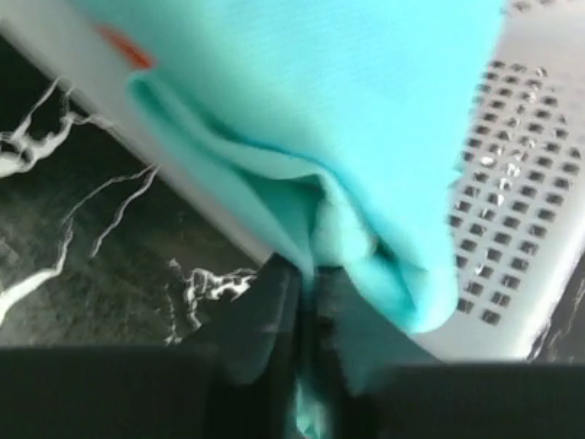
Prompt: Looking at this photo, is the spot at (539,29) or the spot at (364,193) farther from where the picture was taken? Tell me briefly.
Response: The spot at (539,29) is the farther one.

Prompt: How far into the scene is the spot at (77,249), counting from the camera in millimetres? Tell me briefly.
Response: Around 235 millimetres.

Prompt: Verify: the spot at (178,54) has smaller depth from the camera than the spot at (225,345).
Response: No

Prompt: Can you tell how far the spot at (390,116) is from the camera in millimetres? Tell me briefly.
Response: I'd estimate 135 millimetres.

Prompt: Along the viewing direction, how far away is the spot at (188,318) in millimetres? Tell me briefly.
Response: The camera is 273 millimetres from the spot at (188,318).

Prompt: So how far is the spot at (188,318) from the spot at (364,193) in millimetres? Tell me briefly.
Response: roughly 167 millimetres

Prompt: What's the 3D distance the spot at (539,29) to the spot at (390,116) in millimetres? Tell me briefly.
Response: About 254 millimetres apart.

